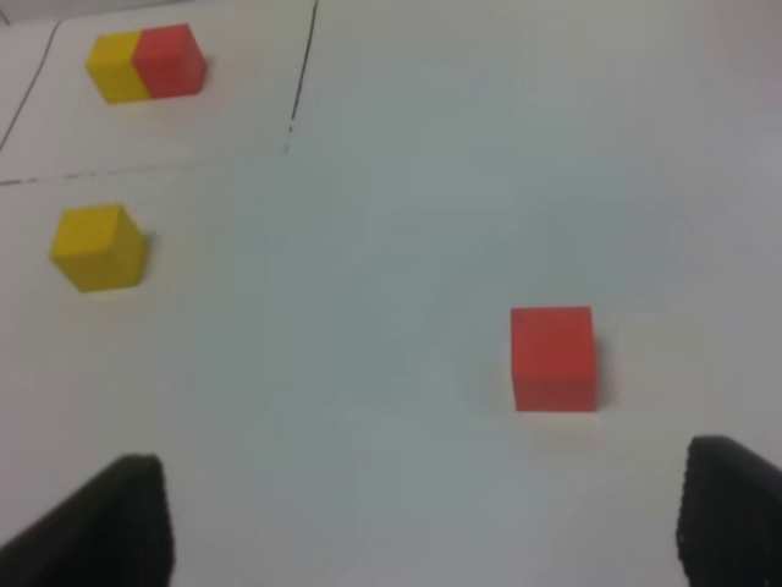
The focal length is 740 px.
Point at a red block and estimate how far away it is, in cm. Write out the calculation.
Pixel: (552, 357)
Edges: (554, 307), (554, 411)
Size in the image = 411 − 307 = 104 px
Actual size ≈ 5.3 cm
Distance from the camera = focal length × actual size / size in the image = 740 × 5.3 / 104 = 37.7 cm
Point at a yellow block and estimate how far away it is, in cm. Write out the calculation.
Pixel: (99, 248)
Edges: (50, 253), (148, 242)
Size in the image = √((148 − 50)² + (253 − 242)²) = 99 px
Actual size ≈ 6.2 cm
Distance from the camera = focal length × actual size / size in the image = 740 × 6.2 / 99 = 46.3 cm
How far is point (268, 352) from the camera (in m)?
0.436
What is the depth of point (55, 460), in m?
0.413
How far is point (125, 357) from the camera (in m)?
0.449
